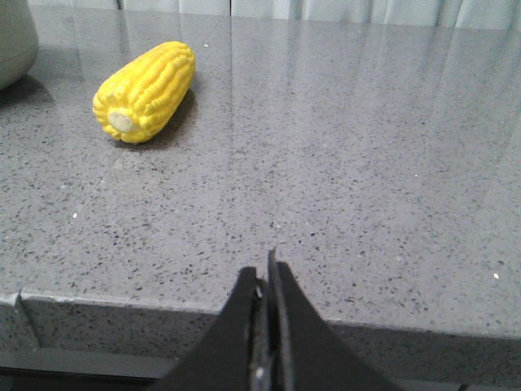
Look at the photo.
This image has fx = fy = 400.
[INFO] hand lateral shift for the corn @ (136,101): 3.4 in to the left
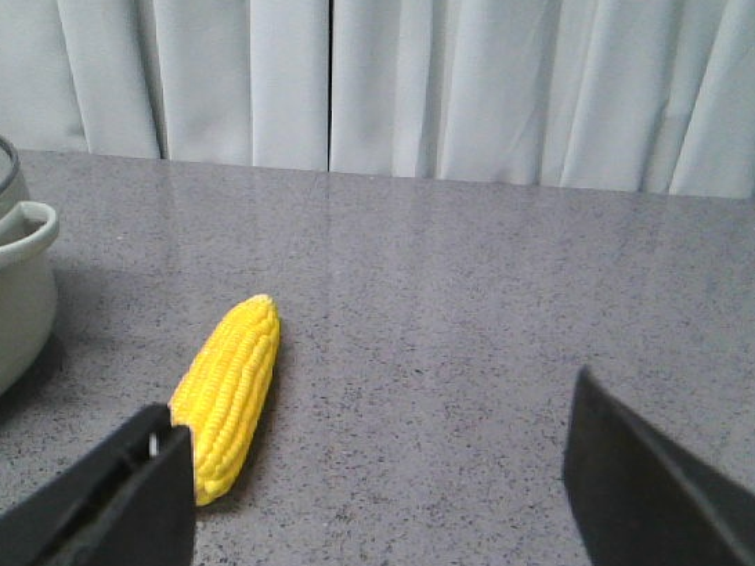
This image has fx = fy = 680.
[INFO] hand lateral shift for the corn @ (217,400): 3.3 in to the left
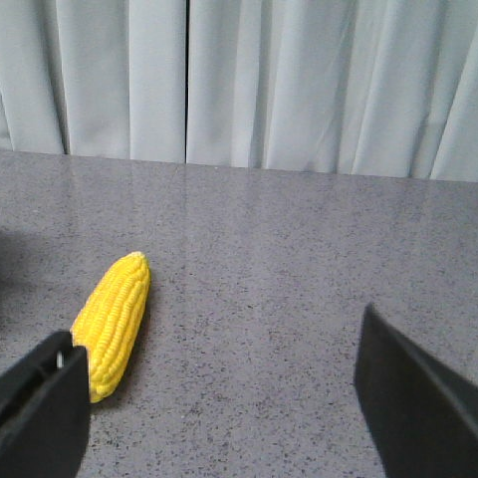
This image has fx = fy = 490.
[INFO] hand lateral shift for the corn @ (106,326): 3.3 in to the left
